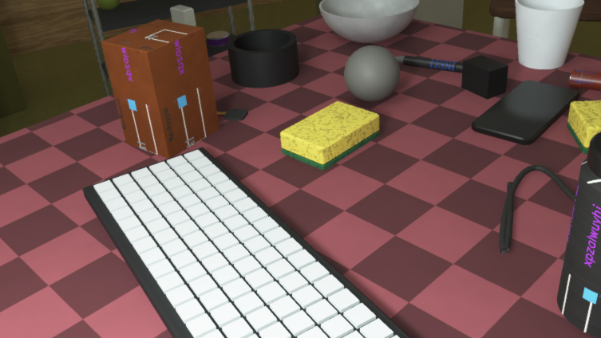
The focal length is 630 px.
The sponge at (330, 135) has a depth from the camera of 0.643 m.
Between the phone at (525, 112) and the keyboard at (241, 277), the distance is 0.390 m.
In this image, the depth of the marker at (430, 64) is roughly 0.830 m.
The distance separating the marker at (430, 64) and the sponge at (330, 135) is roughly 0.256 m.
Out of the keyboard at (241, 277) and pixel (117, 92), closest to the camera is the keyboard at (241, 277).
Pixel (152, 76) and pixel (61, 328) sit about 0.268 m from each other.
